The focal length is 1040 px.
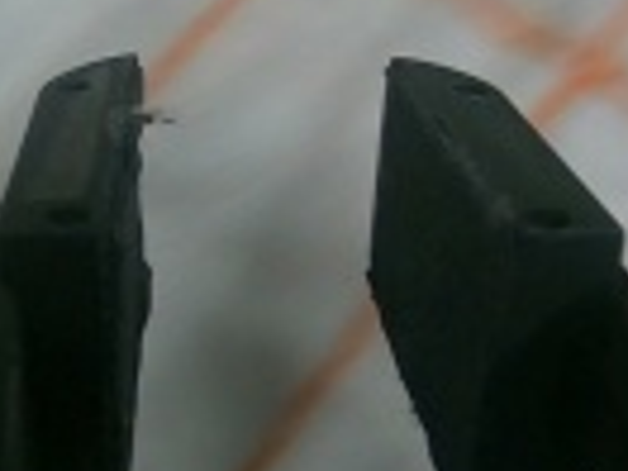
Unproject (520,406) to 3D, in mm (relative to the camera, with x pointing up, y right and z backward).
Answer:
(-12, 15, -80)

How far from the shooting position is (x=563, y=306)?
0.254ft

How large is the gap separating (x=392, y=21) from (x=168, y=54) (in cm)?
3.3

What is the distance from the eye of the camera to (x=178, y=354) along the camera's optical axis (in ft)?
0.427

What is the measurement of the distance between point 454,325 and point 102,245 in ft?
0.094

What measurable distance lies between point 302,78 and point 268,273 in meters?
0.030

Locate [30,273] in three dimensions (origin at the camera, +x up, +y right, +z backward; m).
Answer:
(-0.003, -0.021, -0.074)

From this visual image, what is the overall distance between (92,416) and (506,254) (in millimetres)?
32

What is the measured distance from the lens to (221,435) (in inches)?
5.01

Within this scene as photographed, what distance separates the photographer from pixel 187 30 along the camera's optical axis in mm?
147

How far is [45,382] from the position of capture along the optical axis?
0.252 feet

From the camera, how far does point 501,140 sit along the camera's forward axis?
0.289 ft

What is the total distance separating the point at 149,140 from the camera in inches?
5.52

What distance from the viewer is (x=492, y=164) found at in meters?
0.084

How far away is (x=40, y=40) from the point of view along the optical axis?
14.5cm

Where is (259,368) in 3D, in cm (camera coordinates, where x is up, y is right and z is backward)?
(-1.6, -0.7, -13.1)

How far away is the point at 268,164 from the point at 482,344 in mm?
67
